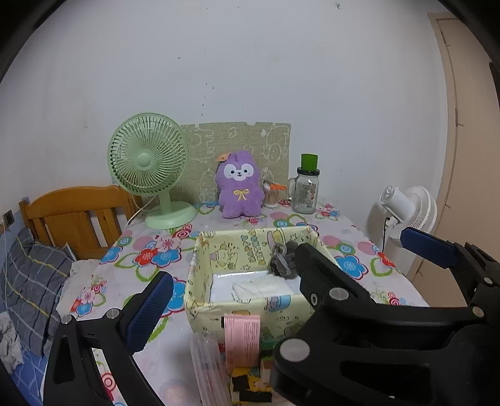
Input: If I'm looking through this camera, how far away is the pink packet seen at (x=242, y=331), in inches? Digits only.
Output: 7.3
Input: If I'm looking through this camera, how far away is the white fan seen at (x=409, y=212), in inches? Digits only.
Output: 23.9
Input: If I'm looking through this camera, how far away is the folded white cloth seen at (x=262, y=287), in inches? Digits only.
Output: 11.3
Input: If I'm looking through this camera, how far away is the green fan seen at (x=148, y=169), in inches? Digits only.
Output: 15.8
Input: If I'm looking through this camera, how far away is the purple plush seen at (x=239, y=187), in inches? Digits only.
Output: 22.2
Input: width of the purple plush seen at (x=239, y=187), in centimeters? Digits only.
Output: 13.5
